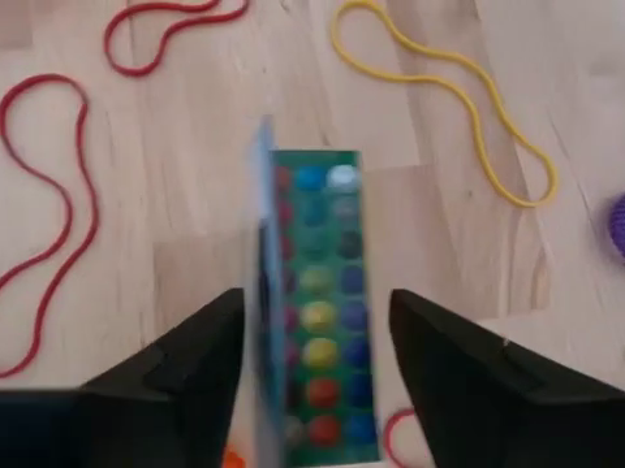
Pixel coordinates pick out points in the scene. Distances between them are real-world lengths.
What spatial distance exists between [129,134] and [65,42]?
2.31 inches

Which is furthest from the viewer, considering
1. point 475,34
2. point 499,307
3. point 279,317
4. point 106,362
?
point 475,34

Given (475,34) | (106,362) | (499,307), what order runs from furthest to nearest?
1. (475,34)
2. (499,307)
3. (106,362)

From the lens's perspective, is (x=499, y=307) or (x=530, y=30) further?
(x=530, y=30)

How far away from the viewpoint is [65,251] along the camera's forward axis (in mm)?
180

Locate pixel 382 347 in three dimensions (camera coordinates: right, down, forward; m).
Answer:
(0.031, 0.052, 0.193)

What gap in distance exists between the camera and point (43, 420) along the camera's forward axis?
33 millimetres

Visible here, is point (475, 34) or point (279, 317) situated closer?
point (279, 317)

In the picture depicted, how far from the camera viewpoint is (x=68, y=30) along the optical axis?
200 millimetres

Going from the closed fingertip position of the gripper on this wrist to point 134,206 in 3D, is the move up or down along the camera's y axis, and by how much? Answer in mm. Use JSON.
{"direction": "up", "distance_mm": 33}

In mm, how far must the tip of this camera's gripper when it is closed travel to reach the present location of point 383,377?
97

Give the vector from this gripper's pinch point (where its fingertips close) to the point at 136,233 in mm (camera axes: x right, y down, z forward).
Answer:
(-82, -20, 76)

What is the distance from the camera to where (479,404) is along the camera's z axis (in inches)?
2.71

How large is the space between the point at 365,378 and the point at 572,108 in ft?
0.700

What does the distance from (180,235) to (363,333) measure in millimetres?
121

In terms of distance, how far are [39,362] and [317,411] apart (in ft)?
0.469

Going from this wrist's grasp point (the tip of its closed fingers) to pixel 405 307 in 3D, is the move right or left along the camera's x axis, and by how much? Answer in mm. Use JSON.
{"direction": "right", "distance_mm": 18}

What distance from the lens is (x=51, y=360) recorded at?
0.560 feet

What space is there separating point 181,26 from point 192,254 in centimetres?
11.7

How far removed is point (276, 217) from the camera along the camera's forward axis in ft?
0.317

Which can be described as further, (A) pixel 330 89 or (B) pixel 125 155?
(A) pixel 330 89

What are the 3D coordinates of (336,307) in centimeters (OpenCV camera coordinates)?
(0.5, 1.6, 9.4)

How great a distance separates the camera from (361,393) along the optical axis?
0.300 feet

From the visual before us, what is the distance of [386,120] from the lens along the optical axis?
216 millimetres

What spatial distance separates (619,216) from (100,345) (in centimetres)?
25.2

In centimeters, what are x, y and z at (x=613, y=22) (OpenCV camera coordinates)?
(16.9, -11.9, 24.9)

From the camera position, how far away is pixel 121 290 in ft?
0.593
